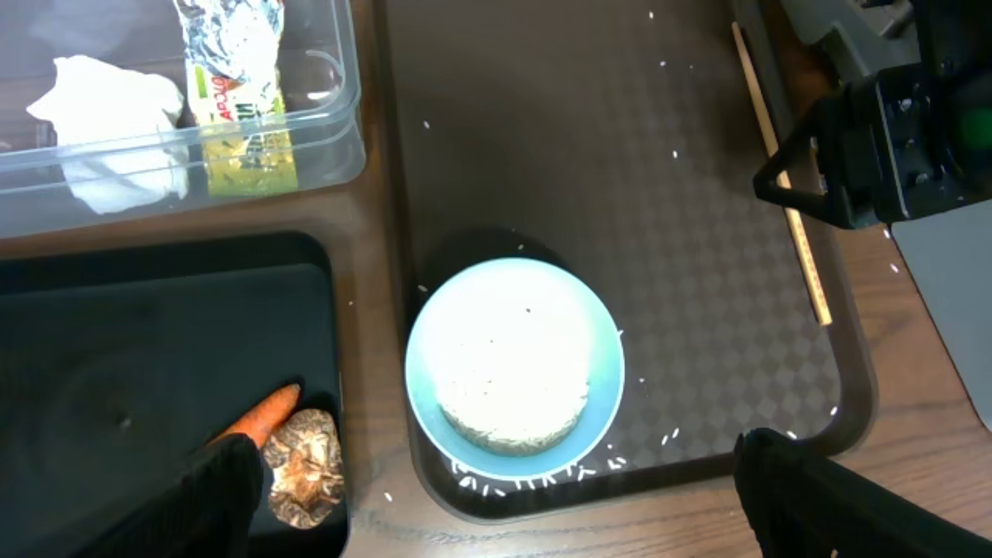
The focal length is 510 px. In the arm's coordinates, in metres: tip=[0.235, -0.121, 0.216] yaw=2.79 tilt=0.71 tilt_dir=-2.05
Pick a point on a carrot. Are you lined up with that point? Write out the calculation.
Carrot: pixel (270, 413)
Where the gripper would land if it went straight down: (458, 422)
Offset right in the picture ≈ -0.107 m
Offset up in the picture ≈ 0.003 m
Picture right, in the arm's axes = (cos(yaw), sin(yaw)) = (cos(2.79), sin(2.79)) = (-0.939, 0.344)
Picture up, in the arm's axes = (-sin(yaw), cos(yaw)) = (-0.344, -0.939)
Move = offset right × picture right + offset up × picture up = -0.107 × (-0.939, 0.344) + 0.003 × (-0.344, -0.939) = (0.099, -0.040) m
Target = tip + move = (0.235, -0.121) + (0.099, -0.040) = (0.334, -0.161) m
Length of the move = √(0.099² + (-0.040)²) = 0.107 m
Lined up (within 0.02 m)? 0.107 ≥ 0.02, so no
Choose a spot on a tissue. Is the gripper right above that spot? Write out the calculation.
Tissue: pixel (109, 103)
Where the gripper would land if it went straight down: (458, 422)
Offset right in the picture ≈ -0.227 m
Offset up in the picture ≈ 0.193 m
Picture right, in the arm's axes = (cos(yaw), sin(yaw)) = (cos(2.79), sin(2.79)) = (-0.939, 0.344)
Picture up, in the arm's axes = (-sin(yaw), cos(yaw)) = (-0.344, -0.939)
Move = offset right × picture right + offset up × picture up = -0.227 × (-0.939, 0.344) + 0.193 × (-0.344, -0.939) = (0.147, -0.259) m
Target = tip + move = (0.235, -0.121) + (0.147, -0.259) = (0.382, -0.380) m
Length of the move = √(0.147² + (-0.259)²) = 0.298 m
Lined up (within 0.02 m)? 0.298 ≥ 0.02, so no
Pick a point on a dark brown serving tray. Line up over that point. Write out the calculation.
Dark brown serving tray: pixel (577, 140)
Where the gripper would land if it went straight down: (458, 422)
Offset right in the picture ≈ 0.078 m
Offset up in the picture ≈ 0.193 m
Picture right, in the arm's axes = (cos(yaw), sin(yaw)) = (cos(2.79), sin(2.79)) = (-0.939, 0.344)
Picture up, in the arm's axes = (-sin(yaw), cos(yaw)) = (-0.344, -0.939)
Move = offset right × picture right + offset up × picture up = 0.078 × (-0.939, 0.344) + 0.193 × (-0.344, -0.939) = (-0.140, -0.154) m
Target = tip + move = (0.235, -0.121) + (-0.140, -0.154) = (0.095, -0.275) m
Length of the move = √((-0.140)² + (-0.154)²) = 0.208 m
Lined up already (within 0.02 m)? 0.208 ≥ 0.02, so no
